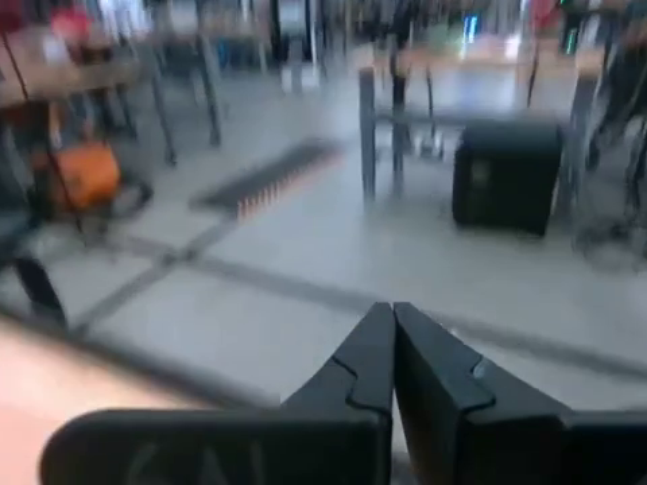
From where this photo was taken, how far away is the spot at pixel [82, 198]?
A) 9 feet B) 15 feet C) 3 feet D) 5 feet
A
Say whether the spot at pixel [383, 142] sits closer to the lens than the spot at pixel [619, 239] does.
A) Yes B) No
B
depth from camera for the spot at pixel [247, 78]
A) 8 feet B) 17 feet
B
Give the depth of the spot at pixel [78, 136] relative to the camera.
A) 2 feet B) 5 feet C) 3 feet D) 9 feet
D
